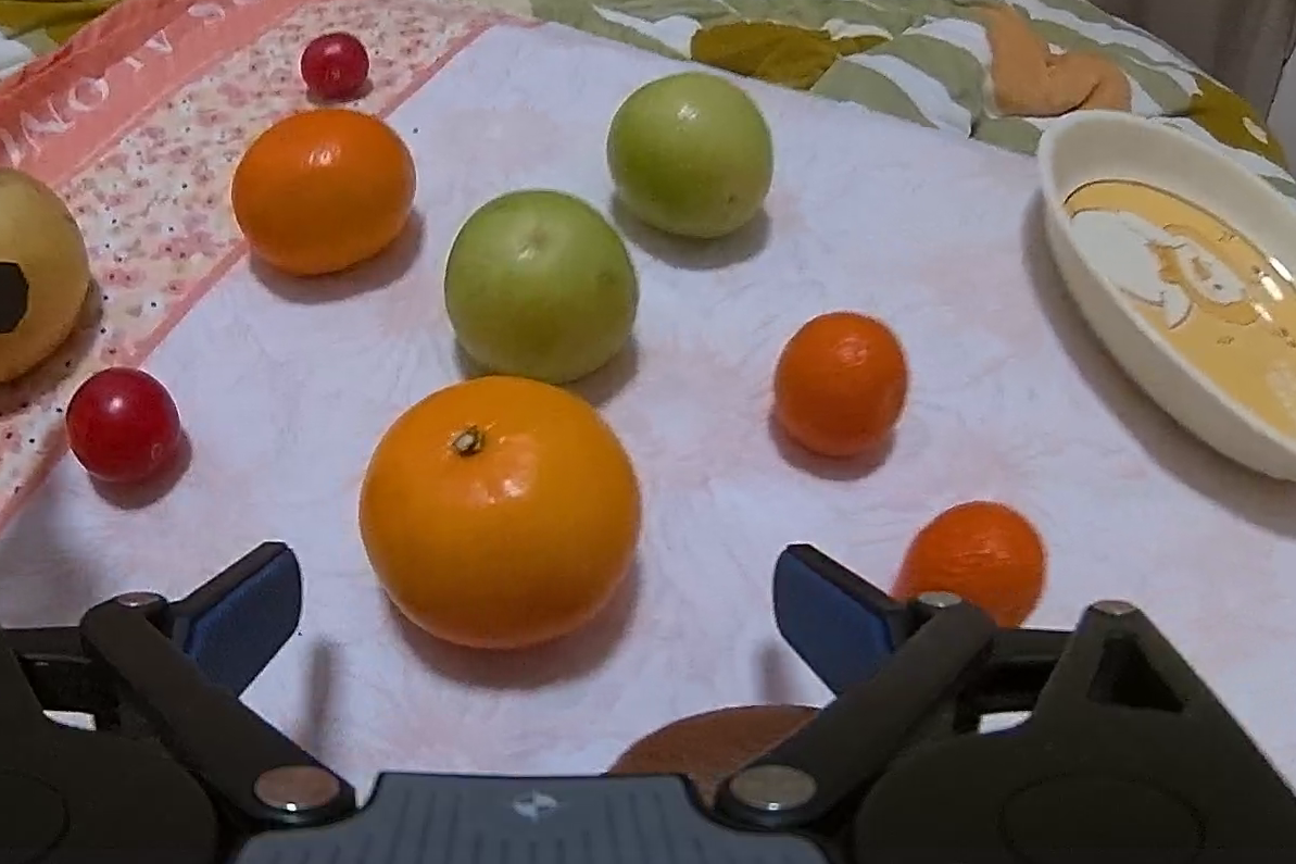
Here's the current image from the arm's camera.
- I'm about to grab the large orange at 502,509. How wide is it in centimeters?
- Approximately 5.6 centimeters.
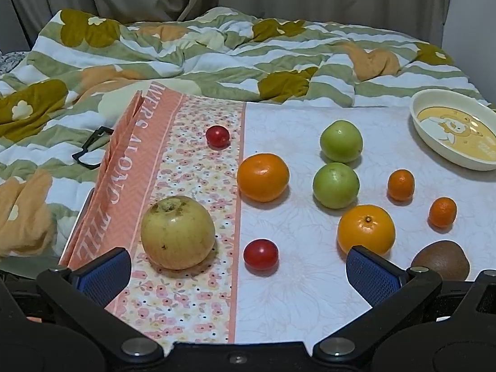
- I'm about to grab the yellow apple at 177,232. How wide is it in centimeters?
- Approximately 7.1 centimeters.
